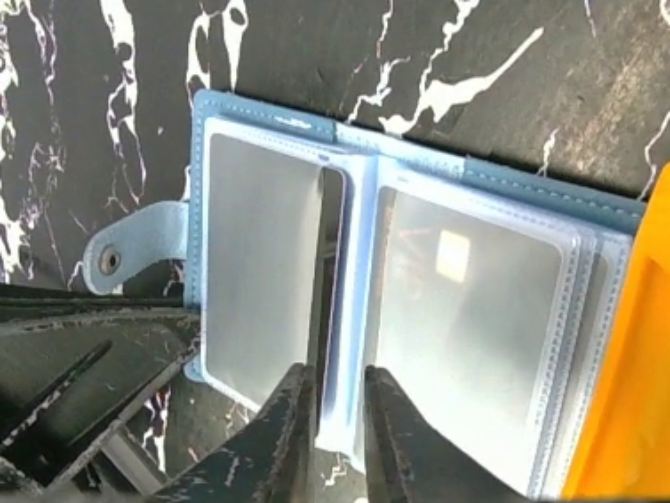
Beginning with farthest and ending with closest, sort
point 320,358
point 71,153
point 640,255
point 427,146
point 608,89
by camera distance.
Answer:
point 71,153 → point 320,358 → point 427,146 → point 608,89 → point 640,255

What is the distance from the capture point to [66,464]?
0.769 feet

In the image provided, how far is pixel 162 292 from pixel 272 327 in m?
0.072

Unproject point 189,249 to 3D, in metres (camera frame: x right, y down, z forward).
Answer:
(-0.051, 0.000, 0.245)

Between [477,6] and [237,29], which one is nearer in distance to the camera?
[477,6]

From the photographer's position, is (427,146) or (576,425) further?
(427,146)

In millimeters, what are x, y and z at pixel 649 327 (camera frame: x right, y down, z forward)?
(51, 12, 111)

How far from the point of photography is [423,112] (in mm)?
178

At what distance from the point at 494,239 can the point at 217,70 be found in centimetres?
11.1

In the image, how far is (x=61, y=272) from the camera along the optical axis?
1.077ft

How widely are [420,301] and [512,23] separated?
0.071m

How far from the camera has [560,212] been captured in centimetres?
15.7

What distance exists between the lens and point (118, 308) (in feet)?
0.775

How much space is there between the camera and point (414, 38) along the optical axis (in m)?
0.175

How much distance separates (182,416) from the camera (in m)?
0.287

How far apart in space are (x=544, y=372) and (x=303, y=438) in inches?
3.15

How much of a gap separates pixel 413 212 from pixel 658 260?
3.08 inches

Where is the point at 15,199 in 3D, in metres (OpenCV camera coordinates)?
(-0.155, -0.025, 0.342)

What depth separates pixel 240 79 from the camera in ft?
0.719

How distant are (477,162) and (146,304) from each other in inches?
5.10

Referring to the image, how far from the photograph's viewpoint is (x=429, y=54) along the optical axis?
0.173 metres

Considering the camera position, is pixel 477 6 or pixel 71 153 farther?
pixel 71 153

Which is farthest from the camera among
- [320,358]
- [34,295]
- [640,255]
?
[34,295]
